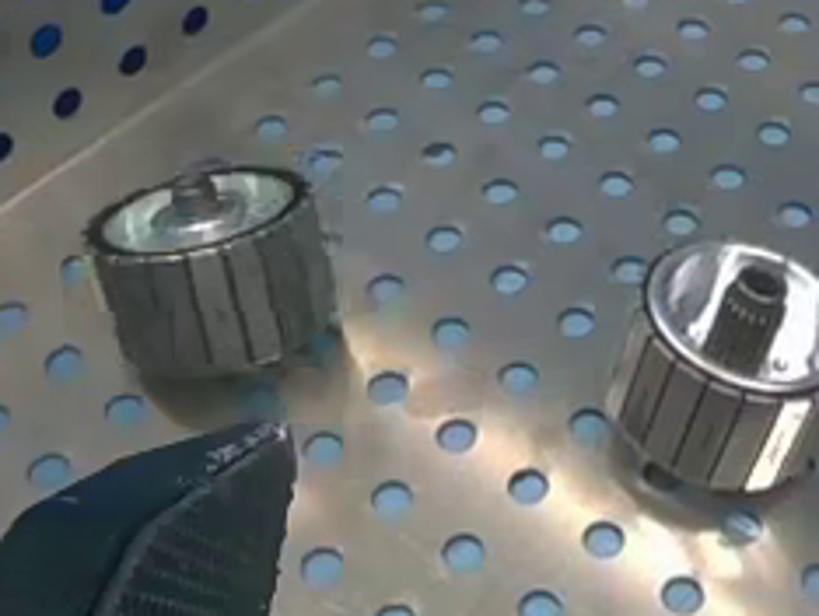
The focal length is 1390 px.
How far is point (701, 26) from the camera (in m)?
0.32
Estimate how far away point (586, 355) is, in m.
0.26
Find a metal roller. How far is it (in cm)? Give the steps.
Position in the image: (215, 267)
Edges: (108, 306), (325, 237)
Span in pixels = √((325 − 108)² + (306 − 237)²) = 228 px
Actual span ≈ 3.8 cm
Distance = focal length × actual span ÷ span in pixels = 1390 × 3.8 ÷ 228 = 23.2 cm
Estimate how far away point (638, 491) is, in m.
0.24
